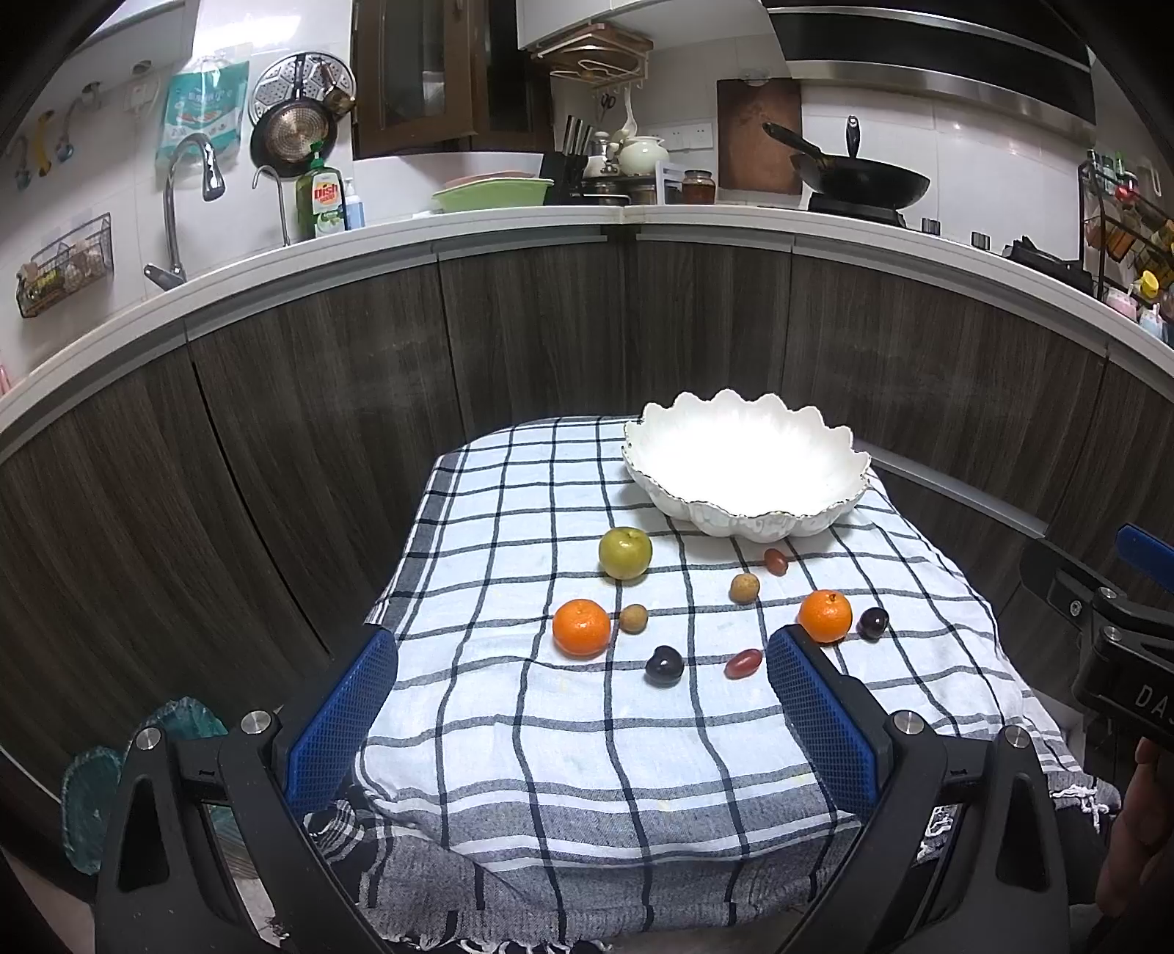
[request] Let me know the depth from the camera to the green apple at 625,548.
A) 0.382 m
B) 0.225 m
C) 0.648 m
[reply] A
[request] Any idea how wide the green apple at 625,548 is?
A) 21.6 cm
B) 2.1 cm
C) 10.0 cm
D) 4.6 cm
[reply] D
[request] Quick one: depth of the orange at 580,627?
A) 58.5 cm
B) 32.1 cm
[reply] B
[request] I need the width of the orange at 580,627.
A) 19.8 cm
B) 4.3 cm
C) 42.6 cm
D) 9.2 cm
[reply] B
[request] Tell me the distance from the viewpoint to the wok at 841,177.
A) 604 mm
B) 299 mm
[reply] A
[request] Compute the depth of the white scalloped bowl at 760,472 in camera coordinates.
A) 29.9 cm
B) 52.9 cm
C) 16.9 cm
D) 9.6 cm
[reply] B
